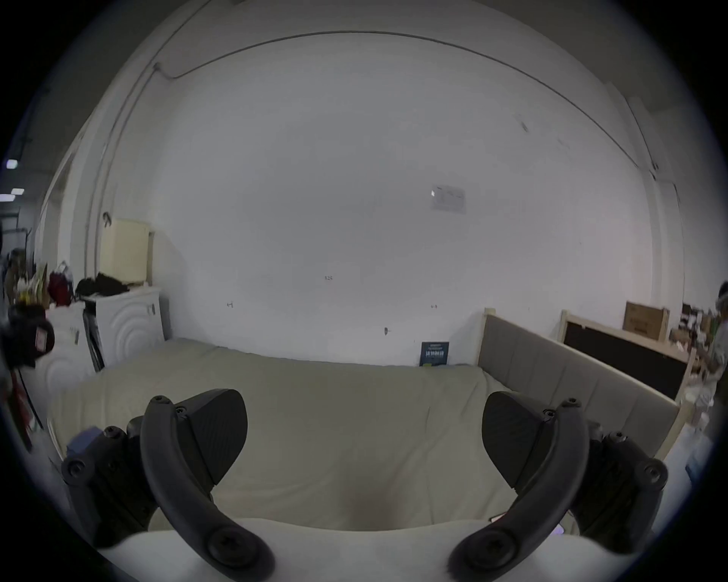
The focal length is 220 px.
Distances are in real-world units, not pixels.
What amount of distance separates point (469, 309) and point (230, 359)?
1421 mm

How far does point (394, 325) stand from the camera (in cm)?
121.0

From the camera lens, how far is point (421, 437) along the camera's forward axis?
57.8 cm

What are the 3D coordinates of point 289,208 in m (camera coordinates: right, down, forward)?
(-0.428, -0.478, 1.137)

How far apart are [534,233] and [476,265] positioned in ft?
1.82

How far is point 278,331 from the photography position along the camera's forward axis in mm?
1209

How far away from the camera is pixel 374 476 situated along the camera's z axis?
42.8cm

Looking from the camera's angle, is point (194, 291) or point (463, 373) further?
point (194, 291)

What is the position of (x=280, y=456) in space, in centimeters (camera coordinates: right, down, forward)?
(-23.8, 46.9, 46.3)

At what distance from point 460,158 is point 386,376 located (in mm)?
1358

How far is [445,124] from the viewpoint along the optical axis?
106.9 centimetres

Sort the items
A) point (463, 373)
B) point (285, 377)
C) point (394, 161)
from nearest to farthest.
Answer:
point (285, 377), point (463, 373), point (394, 161)

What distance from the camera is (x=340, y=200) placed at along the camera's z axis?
3.720ft

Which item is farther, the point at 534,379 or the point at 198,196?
the point at 198,196

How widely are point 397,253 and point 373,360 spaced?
636 mm

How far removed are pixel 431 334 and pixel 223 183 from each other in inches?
64.96

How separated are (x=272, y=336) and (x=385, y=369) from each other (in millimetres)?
696

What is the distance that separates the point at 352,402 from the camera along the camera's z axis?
778 millimetres

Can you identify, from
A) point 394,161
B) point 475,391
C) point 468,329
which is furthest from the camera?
point 468,329

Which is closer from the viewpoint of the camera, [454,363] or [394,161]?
[394,161]

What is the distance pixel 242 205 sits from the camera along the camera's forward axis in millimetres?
1131

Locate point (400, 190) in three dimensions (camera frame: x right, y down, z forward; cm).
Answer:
(21.0, -57.2, 112.8)

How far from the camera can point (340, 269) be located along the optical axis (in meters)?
1.18
